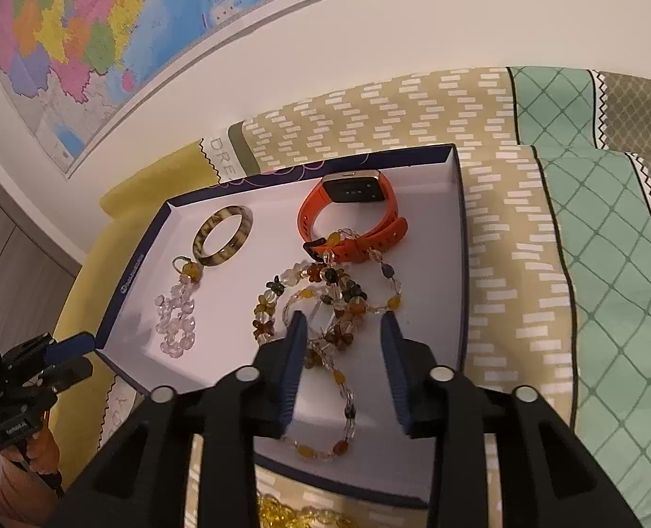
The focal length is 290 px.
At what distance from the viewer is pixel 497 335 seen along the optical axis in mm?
117

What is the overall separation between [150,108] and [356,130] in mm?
290

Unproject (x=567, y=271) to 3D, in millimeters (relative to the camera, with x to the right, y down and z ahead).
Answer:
(123, 6, 109)

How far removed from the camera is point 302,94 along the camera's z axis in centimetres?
25.3

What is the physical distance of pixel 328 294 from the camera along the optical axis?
159 mm

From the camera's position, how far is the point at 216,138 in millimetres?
303

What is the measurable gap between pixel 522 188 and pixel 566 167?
0.136 ft

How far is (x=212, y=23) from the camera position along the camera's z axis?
0.193 m

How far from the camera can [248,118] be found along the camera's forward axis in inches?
11.20

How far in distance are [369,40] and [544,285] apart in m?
0.230

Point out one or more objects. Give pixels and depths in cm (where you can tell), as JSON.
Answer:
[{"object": "multicolour bead necklace", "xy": [334, 307]}, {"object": "shallow white box", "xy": [438, 190], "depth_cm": 17.5}, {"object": "orange watch", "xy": [352, 213], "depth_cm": 19.5}, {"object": "brown striped bangle", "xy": [222, 237]}, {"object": "yellow bead chain", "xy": [291, 527]}, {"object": "clear bead strand", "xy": [175, 316]}]

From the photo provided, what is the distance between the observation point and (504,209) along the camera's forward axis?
14.5cm

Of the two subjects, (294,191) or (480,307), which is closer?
(480,307)

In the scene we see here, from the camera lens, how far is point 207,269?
23.1 cm

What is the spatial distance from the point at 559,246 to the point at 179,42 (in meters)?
0.381

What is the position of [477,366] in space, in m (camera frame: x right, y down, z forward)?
(0.069, 0.049, 0.114)

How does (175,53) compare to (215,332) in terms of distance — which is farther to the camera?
(175,53)

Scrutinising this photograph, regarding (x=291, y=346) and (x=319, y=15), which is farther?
(x=319, y=15)
